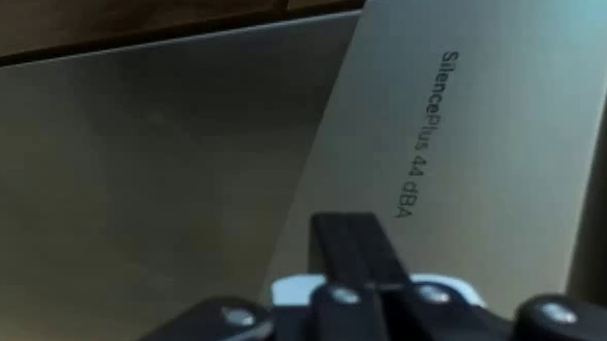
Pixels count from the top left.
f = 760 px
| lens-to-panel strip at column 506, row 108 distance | 9 in |
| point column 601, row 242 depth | 9 in |
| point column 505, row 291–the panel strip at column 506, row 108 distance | 2 in |
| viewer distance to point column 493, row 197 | 9 in |
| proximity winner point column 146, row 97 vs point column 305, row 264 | Point column 305, row 264 |
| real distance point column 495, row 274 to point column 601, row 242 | 1 in |
